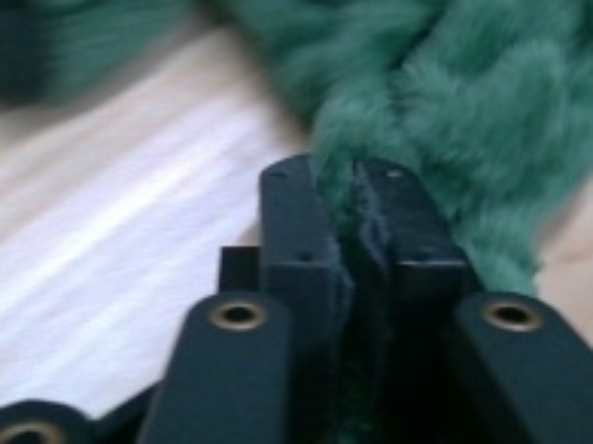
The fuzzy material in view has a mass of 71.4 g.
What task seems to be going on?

The gripper seems to be grasping a piece of soft, fluffy fabric to move or arrange it.

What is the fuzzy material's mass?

71.4 g

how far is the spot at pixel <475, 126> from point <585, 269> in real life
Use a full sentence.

The spot at pixel <475, 126> lies at a distance from point <585, 269> of about 4.1 centimeters.

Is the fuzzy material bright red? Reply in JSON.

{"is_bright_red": false, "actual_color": "green"}

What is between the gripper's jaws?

Part of the fuzzy green fabric is between the gripper's jaws.

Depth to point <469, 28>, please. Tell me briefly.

The depth at point <469, 28> is 13.5 centimeters.

